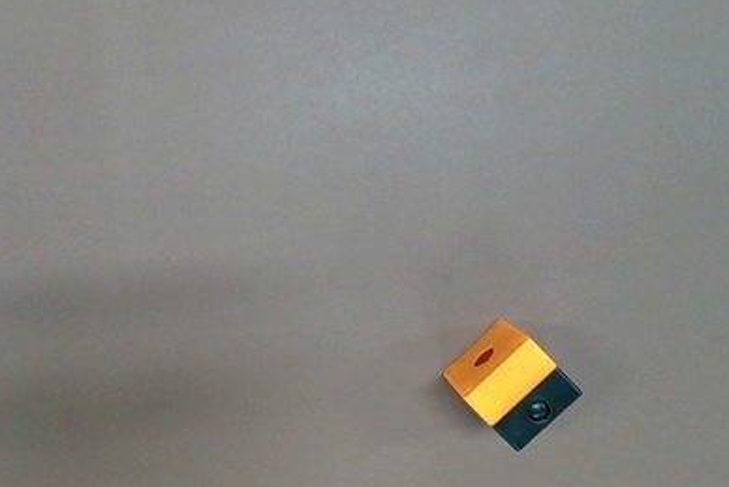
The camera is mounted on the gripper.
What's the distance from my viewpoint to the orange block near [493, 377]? Close to 57.0 cm.
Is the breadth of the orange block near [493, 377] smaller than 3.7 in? yes
